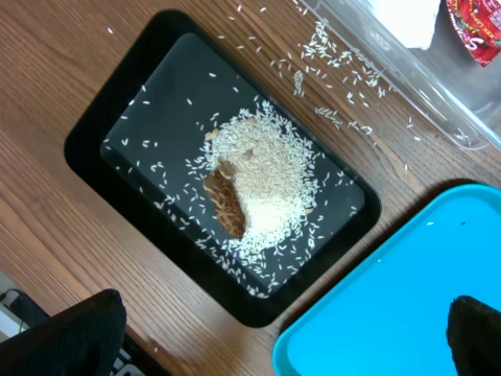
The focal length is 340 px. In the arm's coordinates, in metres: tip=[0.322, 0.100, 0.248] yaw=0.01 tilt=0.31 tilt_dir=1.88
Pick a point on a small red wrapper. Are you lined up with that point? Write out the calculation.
Small red wrapper: pixel (490, 21)
Where the gripper would land: (311, 183)
Error right in the picture ≈ 0.147 m
Error up in the picture ≈ 0.142 m
Picture right, in the arm's axes = (cos(yaw), sin(yaw)) = (cos(0.01), sin(0.01)) = (1.000, 0.010)
Picture up, in the arm's axes = (-sin(yaw), cos(yaw)) = (-0.010, 1.000)
Move = error right · picture right + error up · picture up = 0.147 · (1.000, 0.010) + 0.142 · (-0.010, 1.000) = (0.146, 0.143) m
Target = tip + move = (0.322, 0.100) + (0.146, 0.143) = (0.468, 0.243) m
Distance to move = √(0.146² + 0.143²) = 0.204 m
Lined up (within 0.02 m)? 0.204 ≥ 0.02, so no
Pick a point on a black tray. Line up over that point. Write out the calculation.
Black tray: pixel (165, 64)
Where the gripper would land: (311, 183)
Error right in the picture ≈ -0.146 m
Error up in the picture ≈ 0.115 m
Picture right, in the arm's axes = (cos(yaw), sin(yaw)) = (cos(0.01), sin(0.01)) = (1.000, 0.010)
Picture up, in the arm's axes = (-sin(yaw), cos(yaw)) = (-0.010, 1.000)
Move = error right · picture right + error up · picture up = -0.146 · (1.000, 0.010) + 0.115 · (-0.010, 1.000) = (-0.147, 0.114) m
Target = tip + move = (0.322, 0.100) + (-0.147, 0.114) = (0.175, 0.214) m
Distance to move = √((-0.147)² + 0.114²) = 0.186 m
Already lined up (within 0.02 m)? 0.186 ≥ 0.02, so no
